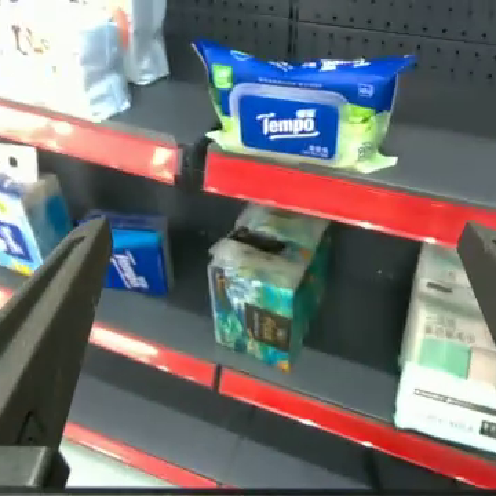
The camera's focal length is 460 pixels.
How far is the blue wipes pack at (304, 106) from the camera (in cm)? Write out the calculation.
Actual size ≈ 16.6 cm
Edges: (212, 100), (390, 113)
Apparent size = √((390 - 212)² + (113 - 100)²) = 178 px
Depth = focal length × actual size / apparent size = 460 × 16.6 / 178 = 42.9 cm
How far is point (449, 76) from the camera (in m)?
0.60
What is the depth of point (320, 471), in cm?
94.7
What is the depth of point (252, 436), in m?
1.00
